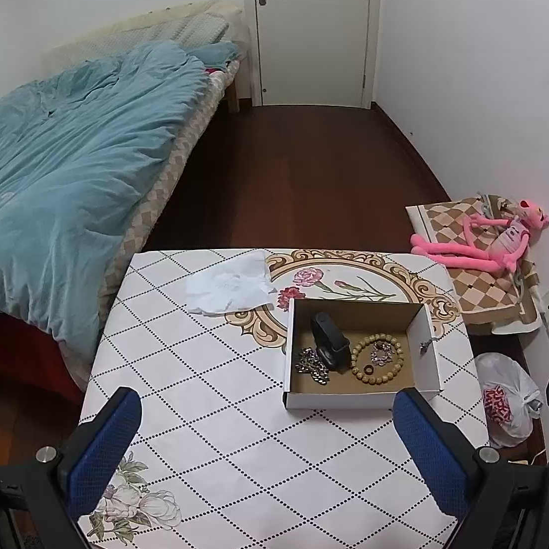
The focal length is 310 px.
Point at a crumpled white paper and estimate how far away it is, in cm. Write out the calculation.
Pixel: (230, 286)
Edges: (186, 293), (270, 276)
Size in pixels = √((270 − 186)² + (293 − 276)²) = 86 px
True size ≈ 13.1 cm
Depth = focal length × true size / size in pixels = 310 × 13.1 / 86 = 47.2 cm
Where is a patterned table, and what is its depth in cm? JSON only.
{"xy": [212, 434], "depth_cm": 34.2}
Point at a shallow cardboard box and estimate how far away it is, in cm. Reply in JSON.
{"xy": [424, 355], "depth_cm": 34.0}
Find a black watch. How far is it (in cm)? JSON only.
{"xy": [330, 343], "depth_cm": 35.5}
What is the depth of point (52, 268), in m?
0.363
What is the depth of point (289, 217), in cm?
122.7
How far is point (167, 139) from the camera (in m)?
0.670
